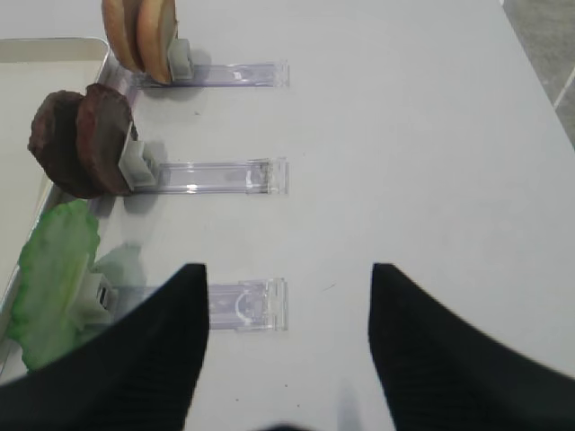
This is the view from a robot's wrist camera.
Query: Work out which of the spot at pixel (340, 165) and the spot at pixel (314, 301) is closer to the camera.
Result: the spot at pixel (314, 301)
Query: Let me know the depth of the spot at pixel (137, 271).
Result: 331 mm
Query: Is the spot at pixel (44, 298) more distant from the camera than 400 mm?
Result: no
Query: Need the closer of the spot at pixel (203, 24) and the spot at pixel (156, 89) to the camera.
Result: the spot at pixel (156, 89)
